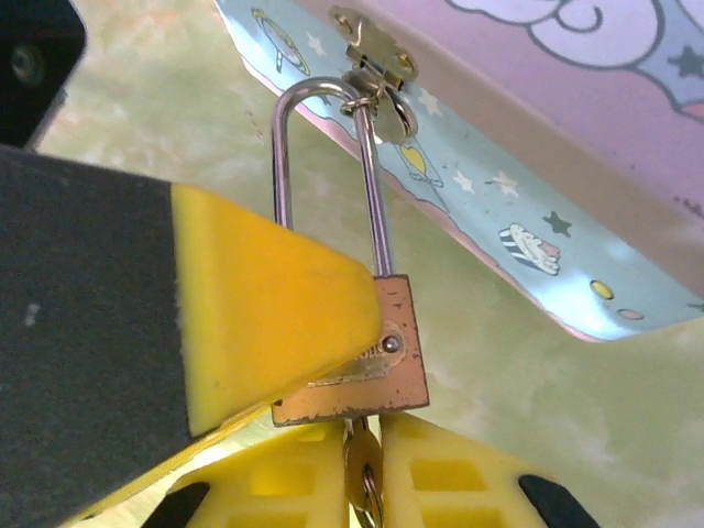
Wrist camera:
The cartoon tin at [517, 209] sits 4 inches from the camera.
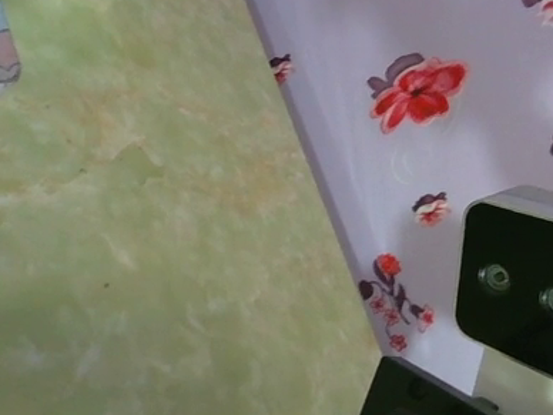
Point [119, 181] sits 14 inches from the camera.
